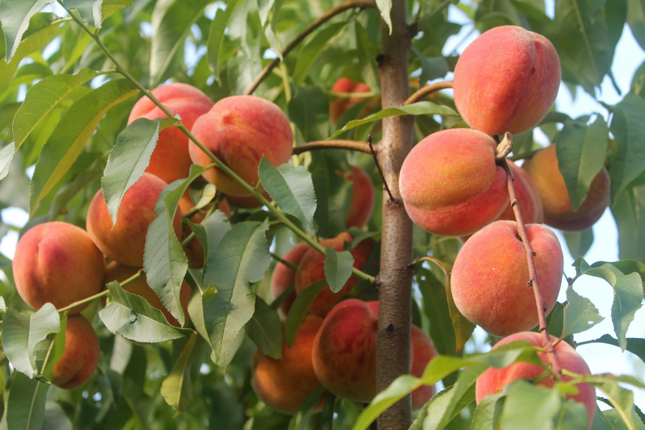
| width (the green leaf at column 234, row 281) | 3.6 centimetres |
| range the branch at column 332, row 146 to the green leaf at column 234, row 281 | 17.4 centimetres |
